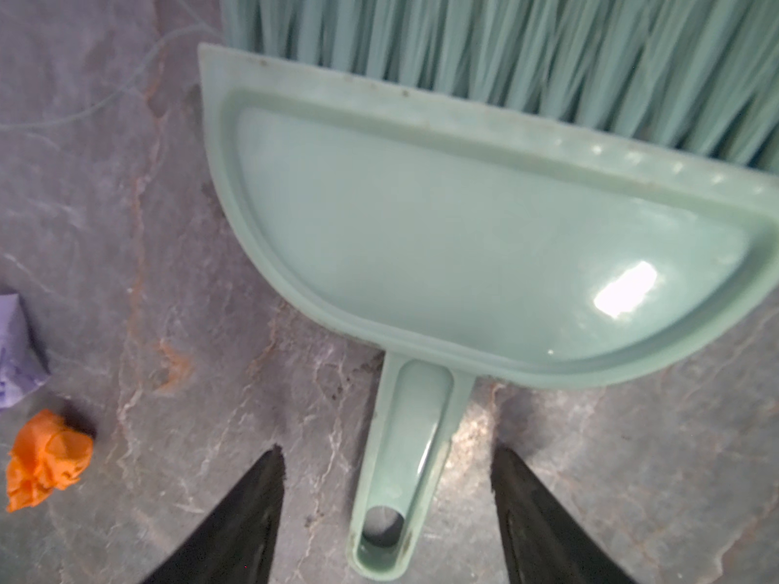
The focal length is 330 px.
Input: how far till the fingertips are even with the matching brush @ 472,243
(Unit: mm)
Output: It's 8 mm.
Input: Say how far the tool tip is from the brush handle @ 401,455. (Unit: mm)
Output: Distance is 6 mm.
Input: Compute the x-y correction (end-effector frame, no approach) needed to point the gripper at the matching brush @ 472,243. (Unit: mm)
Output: Needs 20 mm right and 61 mm up to point at the matching brush @ 472,243.
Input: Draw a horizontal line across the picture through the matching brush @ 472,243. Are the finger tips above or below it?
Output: In the picture, the finger tips are below the matching brush @ 472,243.
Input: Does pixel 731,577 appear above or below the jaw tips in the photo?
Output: Pixel 731,577 appears below the jaw tips in the photo.
